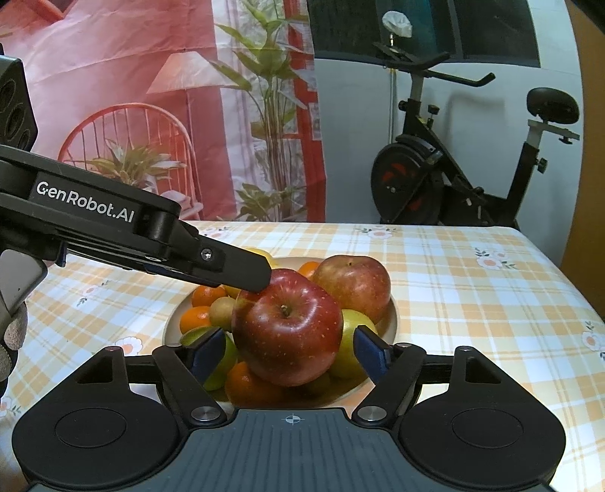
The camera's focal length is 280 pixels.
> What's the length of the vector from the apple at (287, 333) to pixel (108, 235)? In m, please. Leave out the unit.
0.080
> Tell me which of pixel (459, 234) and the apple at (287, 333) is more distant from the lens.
pixel (459, 234)
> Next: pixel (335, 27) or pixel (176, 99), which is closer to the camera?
pixel (176, 99)
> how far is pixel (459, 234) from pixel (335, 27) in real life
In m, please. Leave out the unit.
1.563
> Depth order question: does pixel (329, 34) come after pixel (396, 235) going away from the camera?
Yes
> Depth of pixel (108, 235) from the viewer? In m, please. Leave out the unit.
0.070
